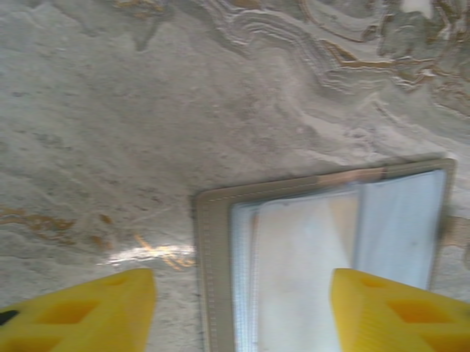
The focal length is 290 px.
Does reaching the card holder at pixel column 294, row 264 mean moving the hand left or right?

Right.

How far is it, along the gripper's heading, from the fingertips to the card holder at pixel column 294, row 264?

1.6in.

